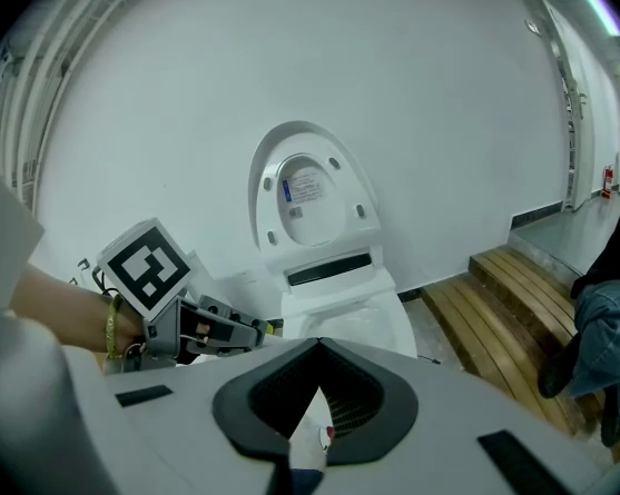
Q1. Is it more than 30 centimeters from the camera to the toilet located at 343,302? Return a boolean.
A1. true

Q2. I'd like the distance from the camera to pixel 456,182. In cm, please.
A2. 61.7

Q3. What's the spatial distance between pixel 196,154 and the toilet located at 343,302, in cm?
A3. 87.2

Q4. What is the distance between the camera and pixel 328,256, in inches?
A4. 21.6

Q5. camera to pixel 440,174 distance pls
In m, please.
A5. 0.613

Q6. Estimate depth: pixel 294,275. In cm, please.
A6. 58.9

